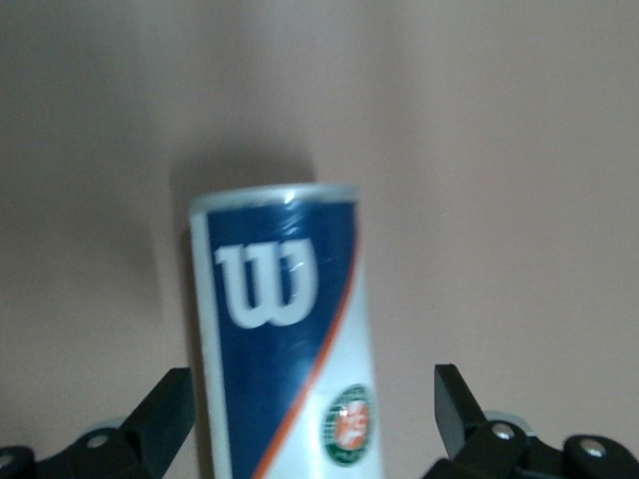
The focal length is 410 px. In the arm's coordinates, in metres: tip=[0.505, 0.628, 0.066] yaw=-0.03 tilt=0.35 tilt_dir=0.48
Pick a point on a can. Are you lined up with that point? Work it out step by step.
Can: at (279, 263)
Going straight down, the gripper lands at: (315, 375)
Offset right in the image ≈ -0.014 m
Offset up in the image ≈ 0.045 m
Image right, in the arm's axes = (cos(yaw), sin(yaw)) = (cos(-0.03), sin(-0.03)) = (1.000, -0.030)
Image up, in the arm's axes = (-sin(yaw), cos(yaw)) = (0.030, 1.000)
Move = offset right · image right + offset up · image up = -0.014 · (1.000, -0.030) + 0.045 · (0.030, 1.000) = (-0.013, 0.045) m
Target = tip + move = (0.505, 0.628) + (-0.013, 0.045) = (0.492, 0.673) m
Length of the move = √((-0.013)² + 0.045²) = 0.047 m
Lined up (within 0.02 m)? 0.047 ≥ 0.02, so no
